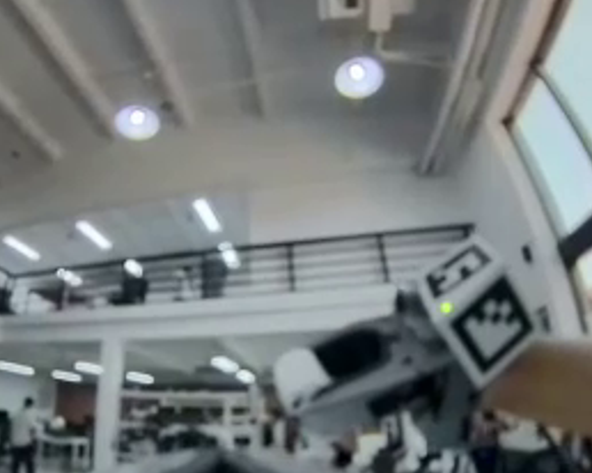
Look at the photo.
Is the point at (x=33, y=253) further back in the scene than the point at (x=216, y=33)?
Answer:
Yes
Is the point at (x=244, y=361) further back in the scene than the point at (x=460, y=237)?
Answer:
Yes
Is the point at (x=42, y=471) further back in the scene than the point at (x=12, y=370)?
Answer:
No
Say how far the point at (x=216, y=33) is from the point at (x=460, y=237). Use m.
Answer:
4.48 m
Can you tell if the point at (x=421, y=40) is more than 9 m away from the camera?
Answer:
No
